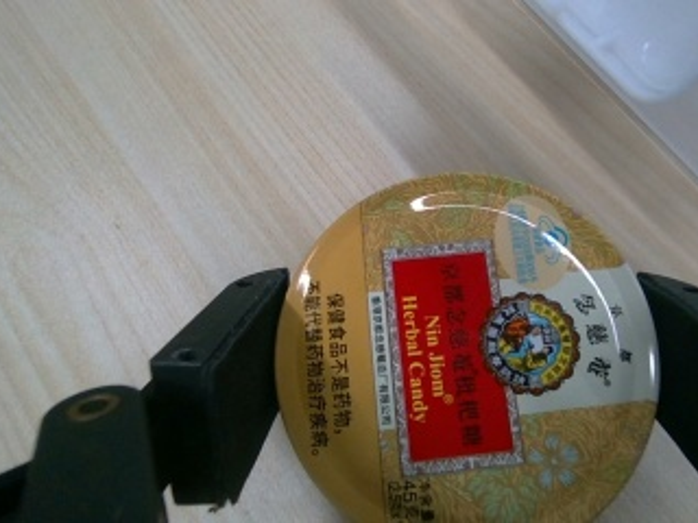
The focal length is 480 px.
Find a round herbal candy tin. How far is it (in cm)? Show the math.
Pixel: (467, 338)
Opposite edges: (278, 347), (655, 347)
Size in the image = 655 − 278 = 377 px
Real size ≈ 6.2 cm
Distance from the camera = focal length × real size / size in the image = 480 × 6.2 / 377 = 7.9 cm
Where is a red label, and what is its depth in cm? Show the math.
Pixel: (459, 426)
Opposite edges: (438, 257), (462, 456)
Size in the image = √((462 − 438)² + (456 − 257)²) = 200 px
Real size ≈ 3.2 cm
Distance from the camera = focal length × real size / size in the image = 480 × 3.2 / 200 = 7.7 cm
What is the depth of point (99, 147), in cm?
13.1
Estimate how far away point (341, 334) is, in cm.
7.8
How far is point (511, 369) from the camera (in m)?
0.077
